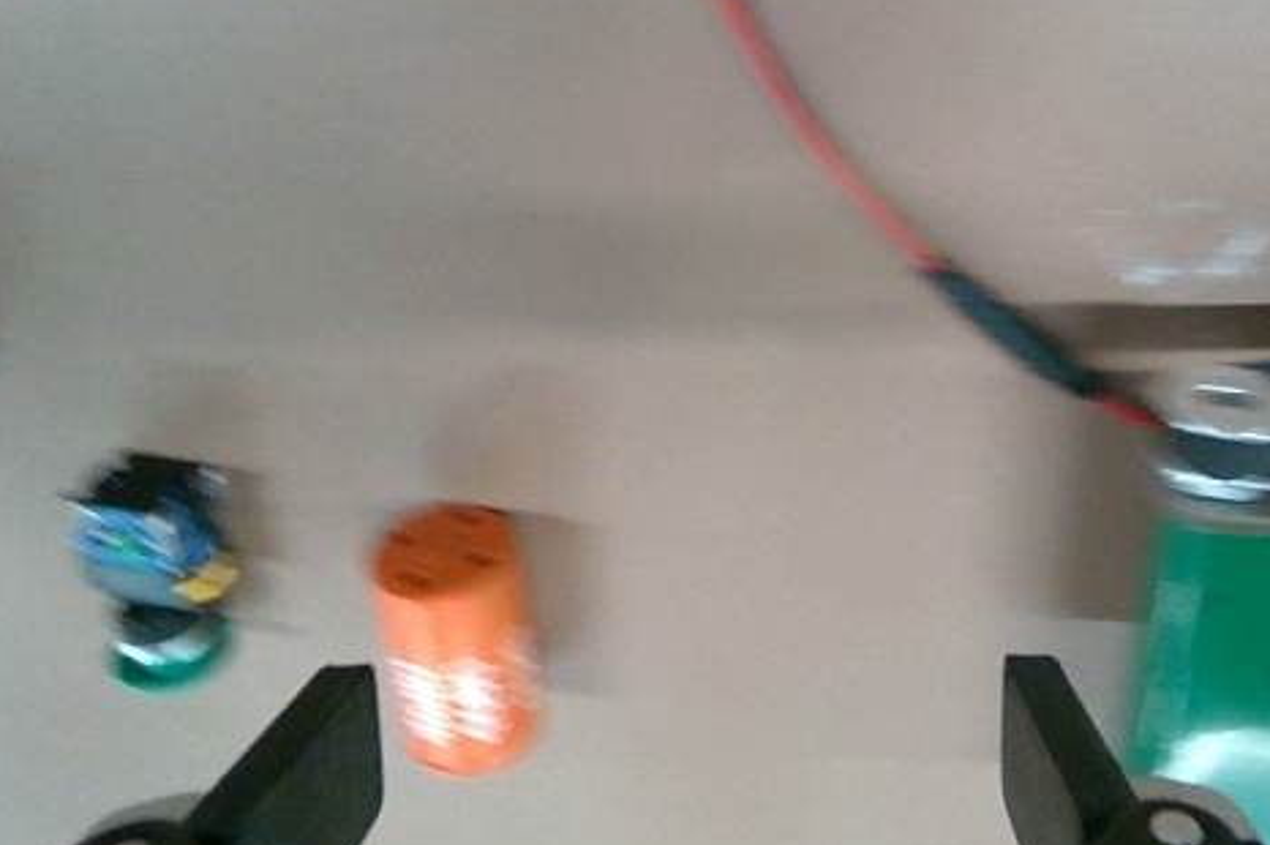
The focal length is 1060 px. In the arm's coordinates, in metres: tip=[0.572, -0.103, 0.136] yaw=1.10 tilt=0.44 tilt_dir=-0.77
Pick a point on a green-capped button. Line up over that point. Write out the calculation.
Green-capped button: at (151, 573)
Going straight down, the gripper lands at: (793, 253)
Offset right in the image ≈ -0.209 m
Offset up in the image ≈ -0.111 m
Image right, in the arm's axes = (cos(yaw), sin(yaw)) = (cos(1.10), sin(1.10)) = (0.454, 0.891)
Image up, in the arm's axes = (-sin(yaw), cos(yaw)) = (-0.891, 0.454)
Move = offset right * image right + offset up * image up = -0.209 * (0.454, 0.891) + (-0.111) * (-0.891, 0.454) = (0.004, -0.237) m
Target = tip + move = (0.572, -0.103) + (0.004, -0.237) = (0.576, -0.340) m
Distance to move = sqrt(0.004^2 + (-0.237)^2) = 0.237 m
Lined up before moving (within 0.02 m)? 0.237 >= 0.02, so no
